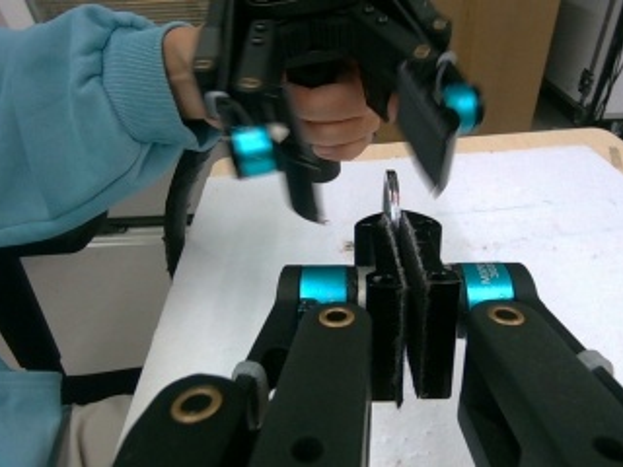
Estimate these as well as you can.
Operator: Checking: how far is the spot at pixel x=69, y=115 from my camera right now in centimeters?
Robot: 30.1 centimeters
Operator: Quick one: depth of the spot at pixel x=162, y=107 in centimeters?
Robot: 28.6 centimeters
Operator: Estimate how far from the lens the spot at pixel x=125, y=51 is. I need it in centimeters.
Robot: 28.2 centimeters
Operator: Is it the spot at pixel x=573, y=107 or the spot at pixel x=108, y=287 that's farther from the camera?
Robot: the spot at pixel x=573, y=107
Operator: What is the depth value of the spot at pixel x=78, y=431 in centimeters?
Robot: 42.4 centimeters
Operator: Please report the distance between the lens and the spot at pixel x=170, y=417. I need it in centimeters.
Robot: 5.4 centimeters
